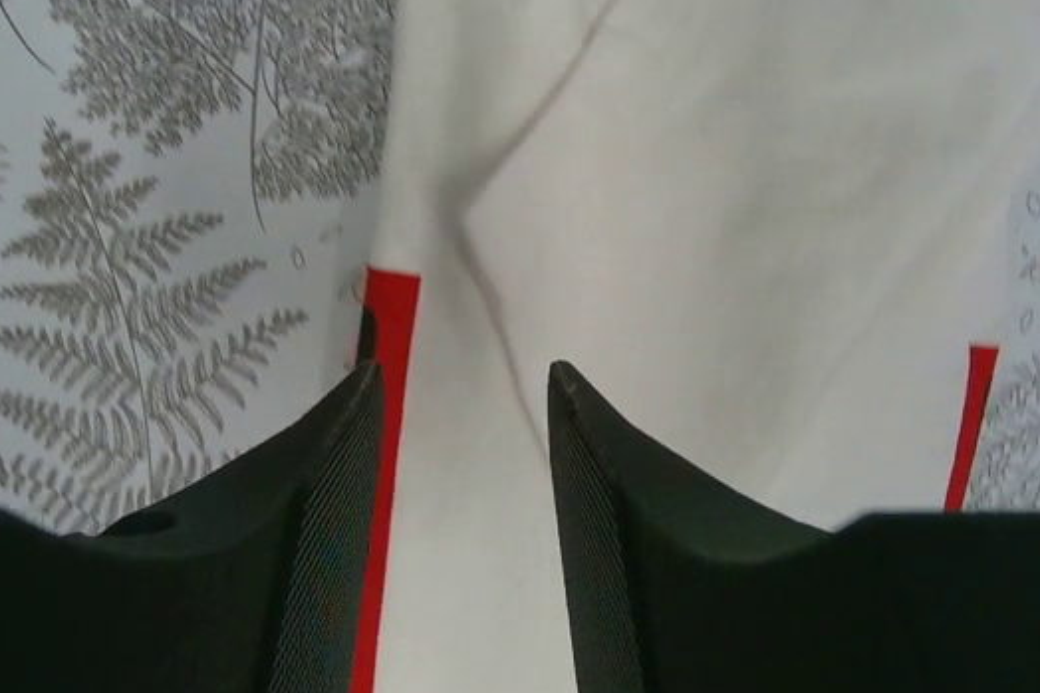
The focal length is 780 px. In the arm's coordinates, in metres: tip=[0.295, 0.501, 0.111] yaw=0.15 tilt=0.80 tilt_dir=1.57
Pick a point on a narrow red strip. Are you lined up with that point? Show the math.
Narrow red strip: at (388, 290)
Going straight down, the gripper lands at: (432, 329)
Error right in the picture ~ -0.012 m
Error up in the picture ~ 0.011 m
Picture right, in the arm's axes = (cos(yaw), sin(yaw)) = (cos(0.15), sin(0.15)) = (0.989, 0.149)
Picture up, in the arm's axes = (-sin(yaw), cos(yaw)) = (-0.149, 0.989)
Move = error right * picture right + error up * picture up = -0.012 * (0.989, 0.149) + 0.011 * (-0.149, 0.989) = (-0.014, 0.009) m
New position = tip + move = (0.295, 0.501) + (-0.014, 0.009) = (0.281, 0.510) m
Length of the move = sqrt((-0.014)**2 + 0.009**2) = 0.017 m
Lined up (within 0.02 m)? 0.017 < 0.02, so yes
